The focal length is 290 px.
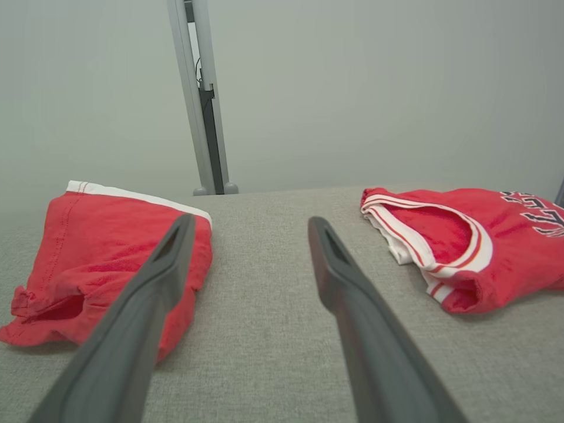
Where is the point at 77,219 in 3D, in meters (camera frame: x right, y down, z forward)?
(-0.181, 0.006, 0.234)

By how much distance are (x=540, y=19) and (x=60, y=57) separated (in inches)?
44.48

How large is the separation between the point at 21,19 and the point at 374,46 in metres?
0.814

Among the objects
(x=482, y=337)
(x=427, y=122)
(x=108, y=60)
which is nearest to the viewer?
(x=482, y=337)

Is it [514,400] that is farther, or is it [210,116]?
[210,116]

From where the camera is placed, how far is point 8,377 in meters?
0.169

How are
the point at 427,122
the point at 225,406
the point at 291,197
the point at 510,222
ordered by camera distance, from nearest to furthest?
the point at 225,406 < the point at 510,222 < the point at 291,197 < the point at 427,122

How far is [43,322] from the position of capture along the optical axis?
7.26 inches

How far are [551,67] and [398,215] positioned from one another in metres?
0.769

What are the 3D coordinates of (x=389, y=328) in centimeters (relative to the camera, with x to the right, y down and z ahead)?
(2.6, 2.8, 6.8)

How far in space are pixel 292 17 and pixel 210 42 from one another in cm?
19.3

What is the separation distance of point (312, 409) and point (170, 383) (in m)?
0.094

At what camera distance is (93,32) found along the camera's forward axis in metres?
0.628

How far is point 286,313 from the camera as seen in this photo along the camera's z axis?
22.6 cm

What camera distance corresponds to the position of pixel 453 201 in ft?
1.100

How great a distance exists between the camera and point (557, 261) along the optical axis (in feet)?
0.806

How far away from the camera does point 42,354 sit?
18.5 cm

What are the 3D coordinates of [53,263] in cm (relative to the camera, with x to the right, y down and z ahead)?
(-19.2, 4.3, 21.6)

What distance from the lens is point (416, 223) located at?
0.320 meters

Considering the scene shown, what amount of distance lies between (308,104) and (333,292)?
730 mm

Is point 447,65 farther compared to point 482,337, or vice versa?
point 447,65

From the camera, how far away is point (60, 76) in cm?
65.6

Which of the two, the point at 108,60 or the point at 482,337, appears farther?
the point at 108,60
